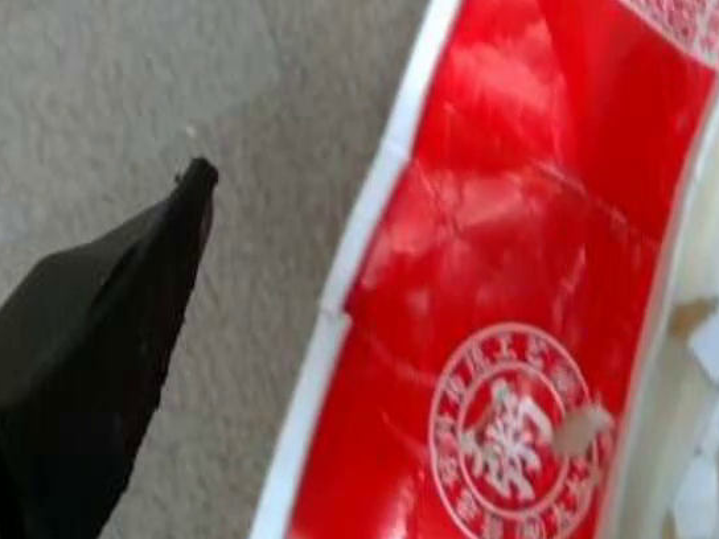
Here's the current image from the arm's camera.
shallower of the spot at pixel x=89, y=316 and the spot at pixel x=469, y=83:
the spot at pixel x=89, y=316
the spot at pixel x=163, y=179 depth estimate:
187 mm
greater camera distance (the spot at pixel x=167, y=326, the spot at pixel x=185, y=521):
the spot at pixel x=185, y=521
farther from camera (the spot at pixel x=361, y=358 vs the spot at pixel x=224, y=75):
the spot at pixel x=224, y=75
